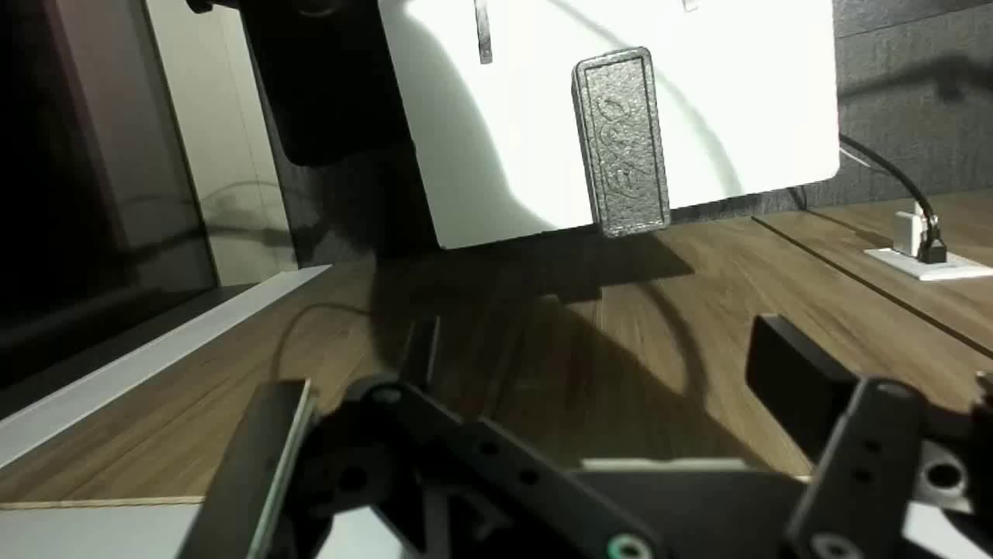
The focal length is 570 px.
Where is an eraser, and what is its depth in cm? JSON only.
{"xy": [622, 144], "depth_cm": 41.8}
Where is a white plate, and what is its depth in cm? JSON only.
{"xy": [497, 147], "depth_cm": 43.5}
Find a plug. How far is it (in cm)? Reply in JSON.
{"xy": [934, 251], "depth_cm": 69.8}
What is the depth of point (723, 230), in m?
1.03
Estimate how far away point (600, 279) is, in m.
0.87
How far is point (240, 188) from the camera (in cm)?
133.2
